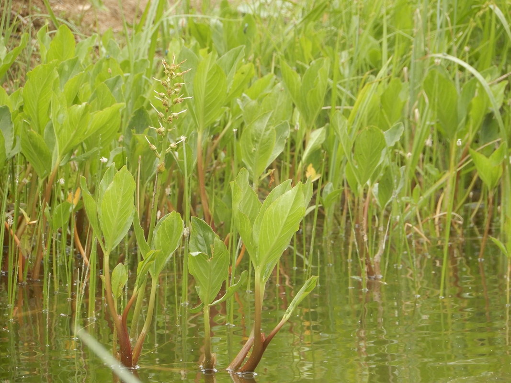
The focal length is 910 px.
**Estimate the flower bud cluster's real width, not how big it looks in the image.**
Approx. 26 millimeters

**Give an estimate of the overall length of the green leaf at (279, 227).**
Approx. 71 millimeters

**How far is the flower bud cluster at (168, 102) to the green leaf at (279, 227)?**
Approx. 131 millimeters

